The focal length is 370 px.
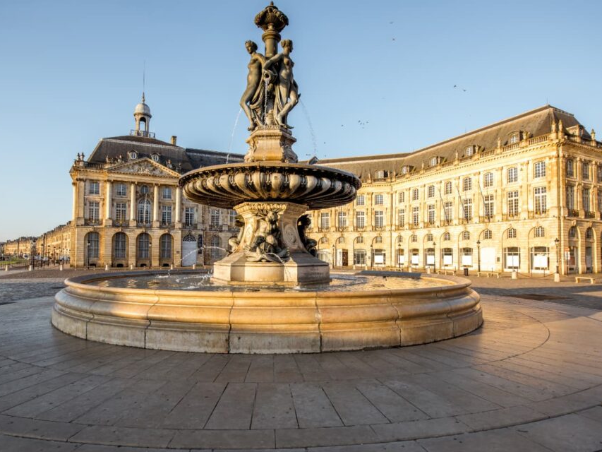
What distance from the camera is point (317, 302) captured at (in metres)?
5.59

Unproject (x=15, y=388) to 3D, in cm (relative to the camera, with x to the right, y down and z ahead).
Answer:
(-307, 175, 387)

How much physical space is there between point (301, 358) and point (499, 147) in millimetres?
45902

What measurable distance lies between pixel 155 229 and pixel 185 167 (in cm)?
1139

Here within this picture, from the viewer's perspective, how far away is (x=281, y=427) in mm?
3133

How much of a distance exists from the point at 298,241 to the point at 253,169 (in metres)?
2.65

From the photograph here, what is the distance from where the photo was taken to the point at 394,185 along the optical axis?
59.1m

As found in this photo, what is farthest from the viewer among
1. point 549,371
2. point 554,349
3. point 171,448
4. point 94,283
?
point 94,283

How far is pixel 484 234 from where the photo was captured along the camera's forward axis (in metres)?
45.4

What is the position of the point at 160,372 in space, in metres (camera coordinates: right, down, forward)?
(-1.71, 1.78, 4.45)

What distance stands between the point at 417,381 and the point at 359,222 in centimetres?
5815

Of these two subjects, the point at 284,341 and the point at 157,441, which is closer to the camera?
the point at 157,441

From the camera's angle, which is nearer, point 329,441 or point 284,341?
point 329,441

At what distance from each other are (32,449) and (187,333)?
269 centimetres

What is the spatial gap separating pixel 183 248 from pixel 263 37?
50781 mm

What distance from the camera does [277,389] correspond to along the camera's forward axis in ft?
13.0

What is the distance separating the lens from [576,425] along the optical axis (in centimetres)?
338

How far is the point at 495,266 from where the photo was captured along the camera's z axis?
143 ft

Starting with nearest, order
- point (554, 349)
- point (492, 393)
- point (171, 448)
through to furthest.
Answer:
point (171, 448)
point (492, 393)
point (554, 349)

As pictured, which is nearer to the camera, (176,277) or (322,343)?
(322,343)

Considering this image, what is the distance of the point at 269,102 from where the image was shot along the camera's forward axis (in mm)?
11131

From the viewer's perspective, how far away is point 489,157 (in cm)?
4490

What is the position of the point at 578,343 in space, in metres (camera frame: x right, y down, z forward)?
(4.64, 1.97, 6.48)
